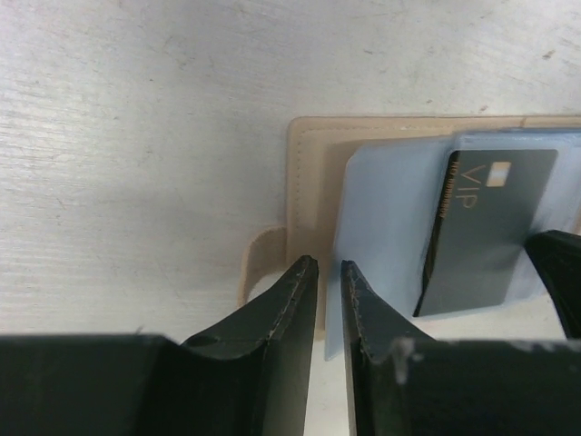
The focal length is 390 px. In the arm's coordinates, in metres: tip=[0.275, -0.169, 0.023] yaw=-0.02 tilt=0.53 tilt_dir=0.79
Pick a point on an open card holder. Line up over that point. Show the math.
Open card holder: at (307, 172)
Spot straight below the gripper: (316, 249)
Error right in the picture ≈ -0.002 m
Error up in the picture ≈ 0.034 m
Picture right, in the arm's axes = (cos(yaw), sin(yaw)) = (cos(-0.02), sin(-0.02)) = (1.000, -0.020)
Picture up, in the arm's axes = (-sin(yaw), cos(yaw)) = (0.020, 1.000)
Move = error right × picture right + error up × picture up = -0.002 × (1.000, -0.020) + 0.034 × (0.020, 1.000) = (-0.001, 0.034) m
Target = tip + move = (0.275, -0.169) + (-0.001, 0.034) = (0.274, -0.135) m
Distance to move = √((-0.001)² + 0.034²) = 0.034 m
Lined up to begin with (within 0.02 m)? 0.034 ≥ 0.02, so no
